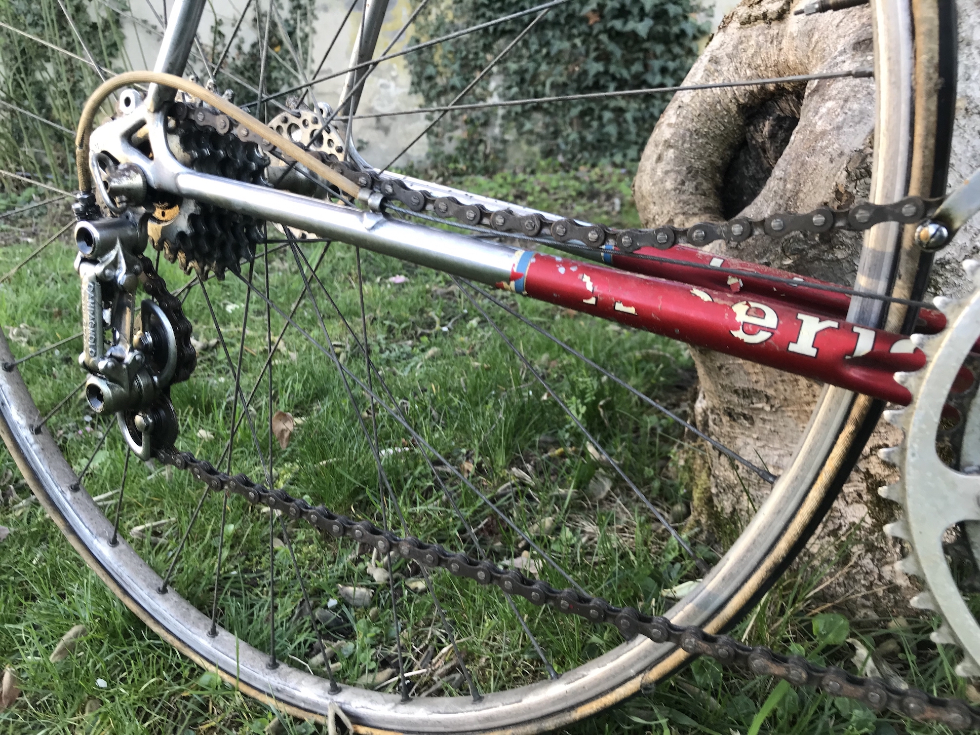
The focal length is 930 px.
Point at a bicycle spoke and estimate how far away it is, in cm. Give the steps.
Position in the image: (628, 91)
Edges: (358, 115), (867, 72)
Size in the image = sqrt((867 - 358)^2 + (115 - 72)^2) = 511 px
Real size: about 24.9 cm
Depth = focal length * real size / size in the image = 930 * 24.9 / 511 = 45.3 cm
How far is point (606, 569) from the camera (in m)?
0.648
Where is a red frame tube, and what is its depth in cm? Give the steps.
Position in the image: (728, 318)
Edges: (512, 264), (920, 365)
Size in the image = sqrt((920 - 512)^2 + (365 - 264)^2) = 420 px
Real size: about 18.9 cm
Depth = focal length * real size / size in the image = 930 * 18.9 / 420 = 41.9 cm
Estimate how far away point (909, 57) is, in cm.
38.3
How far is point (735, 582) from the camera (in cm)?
46.0
